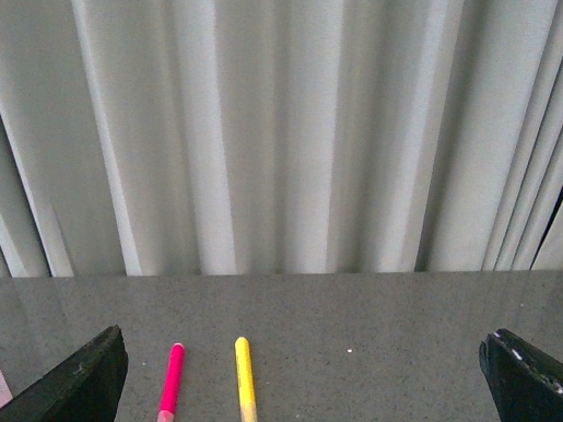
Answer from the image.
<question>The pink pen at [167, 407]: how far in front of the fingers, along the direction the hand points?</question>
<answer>Moving straight along its axis, the tool tip reaches the level of the pink pen at [167, 407] after 21.5 cm.</answer>
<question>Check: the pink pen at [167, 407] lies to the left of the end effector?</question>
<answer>yep</answer>
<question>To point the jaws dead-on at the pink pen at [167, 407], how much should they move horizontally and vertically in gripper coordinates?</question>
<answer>Aligning the claw with the pink pen at [167, 407] in gripper coordinates takes 10.2 cm left and 28.6 cm down.</answer>
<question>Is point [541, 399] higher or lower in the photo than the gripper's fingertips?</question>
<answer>In the photo, point [541, 399] appears lower than the gripper's fingertips.</answer>
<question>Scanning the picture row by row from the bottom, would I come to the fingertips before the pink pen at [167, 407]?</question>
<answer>Nope.</answer>
